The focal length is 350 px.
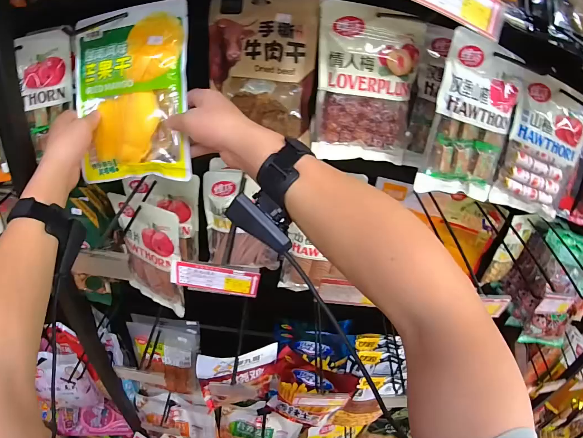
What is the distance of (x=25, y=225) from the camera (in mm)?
252

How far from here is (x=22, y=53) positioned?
0.365 m

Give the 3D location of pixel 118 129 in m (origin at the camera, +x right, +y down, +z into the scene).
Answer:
(-0.232, -0.127, 0.419)

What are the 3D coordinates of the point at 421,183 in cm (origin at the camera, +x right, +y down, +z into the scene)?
(19.0, -5.4, 47.3)

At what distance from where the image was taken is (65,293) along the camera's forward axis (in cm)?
46.3

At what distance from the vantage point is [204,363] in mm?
638

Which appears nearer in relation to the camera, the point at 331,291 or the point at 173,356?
the point at 331,291

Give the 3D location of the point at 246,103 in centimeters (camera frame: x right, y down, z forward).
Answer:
(-6.3, -17.5, 49.8)

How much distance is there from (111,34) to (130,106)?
11.5 centimetres

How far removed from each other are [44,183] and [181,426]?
89.3 cm

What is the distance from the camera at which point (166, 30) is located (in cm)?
38.1

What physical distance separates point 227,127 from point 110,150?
0.710ft

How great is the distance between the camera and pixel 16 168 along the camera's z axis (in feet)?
1.020

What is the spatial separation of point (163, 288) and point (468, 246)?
2.502 ft

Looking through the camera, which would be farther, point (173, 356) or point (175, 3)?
point (173, 356)

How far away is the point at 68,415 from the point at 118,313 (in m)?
0.670

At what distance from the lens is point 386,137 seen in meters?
0.508

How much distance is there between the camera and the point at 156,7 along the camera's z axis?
0.368 metres

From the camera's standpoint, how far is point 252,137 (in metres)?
0.315

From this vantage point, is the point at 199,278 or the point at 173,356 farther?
the point at 173,356

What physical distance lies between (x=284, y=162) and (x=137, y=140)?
0.236 metres
